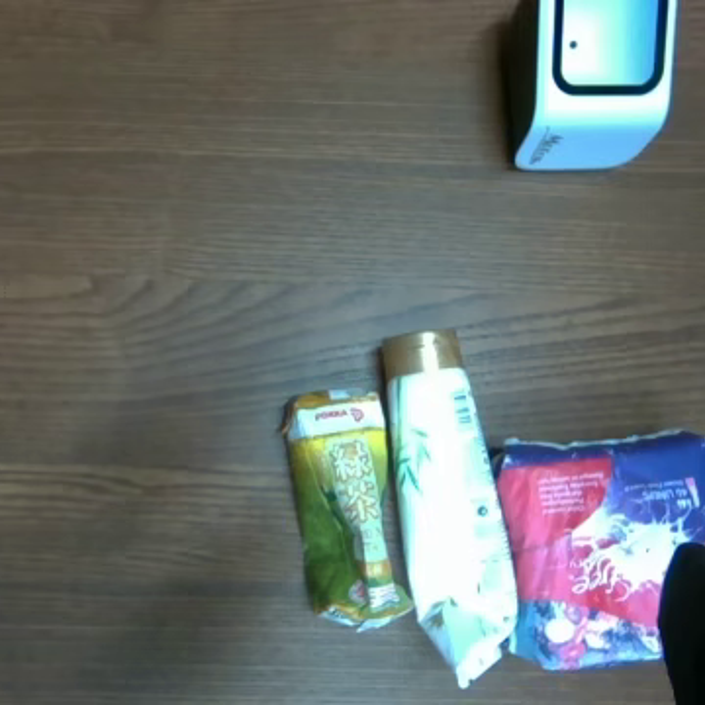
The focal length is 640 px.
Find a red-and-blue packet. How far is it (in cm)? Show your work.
Location: (608, 500)
Endpoints: (607, 442), (623, 662)
Apparent size = √((623 - 607)² + (662 - 442)²) = 221 px
Real size ≈ 12.3 cm
Depth = focal length · real size / apparent size = 640 · 12.3 / 221 = 35.6 cm
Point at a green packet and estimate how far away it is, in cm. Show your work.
Location: (337, 427)
Endpoints: (328, 392), (365, 628)
Apparent size = √((365 - 328)² + (628 - 392)²) = 239 px
Real size ≈ 13.5 cm
Depth = focal length · real size / apparent size = 640 · 13.5 / 239 = 36.2 cm
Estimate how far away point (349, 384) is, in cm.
42.2
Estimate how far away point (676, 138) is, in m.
0.468
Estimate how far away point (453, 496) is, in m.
0.372
